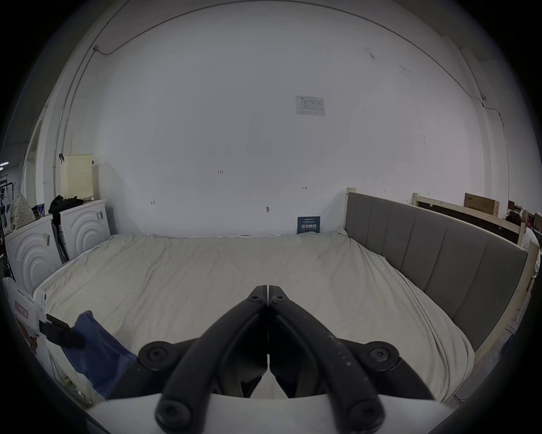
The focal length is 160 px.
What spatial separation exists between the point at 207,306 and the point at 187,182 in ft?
3.154

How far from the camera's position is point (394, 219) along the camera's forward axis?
57.8 cm

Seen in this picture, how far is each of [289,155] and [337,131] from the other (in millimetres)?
434

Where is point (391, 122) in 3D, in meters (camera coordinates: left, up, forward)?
(-1.094, 0.864, 1.012)

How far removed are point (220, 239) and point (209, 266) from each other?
38.3cm

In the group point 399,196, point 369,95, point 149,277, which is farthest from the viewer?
point 399,196

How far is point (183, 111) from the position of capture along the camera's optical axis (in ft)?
3.147

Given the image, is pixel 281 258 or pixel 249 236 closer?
pixel 281 258

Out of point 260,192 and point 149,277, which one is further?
point 260,192

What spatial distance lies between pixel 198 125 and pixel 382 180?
5.113 ft

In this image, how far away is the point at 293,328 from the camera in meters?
0.062

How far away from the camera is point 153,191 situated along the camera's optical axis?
1101 mm

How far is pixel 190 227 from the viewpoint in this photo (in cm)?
117.9

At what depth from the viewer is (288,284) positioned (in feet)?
1.874

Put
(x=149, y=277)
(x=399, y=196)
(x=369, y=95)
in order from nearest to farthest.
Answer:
(x=149, y=277) → (x=369, y=95) → (x=399, y=196)

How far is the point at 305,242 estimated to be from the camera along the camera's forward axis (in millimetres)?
973

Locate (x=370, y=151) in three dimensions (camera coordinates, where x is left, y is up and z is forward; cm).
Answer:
(-81.2, 54.0, 108.4)

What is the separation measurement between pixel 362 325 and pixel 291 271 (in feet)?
1.213

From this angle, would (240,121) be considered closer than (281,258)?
No

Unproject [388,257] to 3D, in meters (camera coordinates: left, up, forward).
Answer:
(-0.535, -0.184, 0.594)

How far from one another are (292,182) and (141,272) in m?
1.083

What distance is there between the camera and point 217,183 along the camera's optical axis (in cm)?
111.3

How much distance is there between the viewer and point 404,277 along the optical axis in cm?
44.9
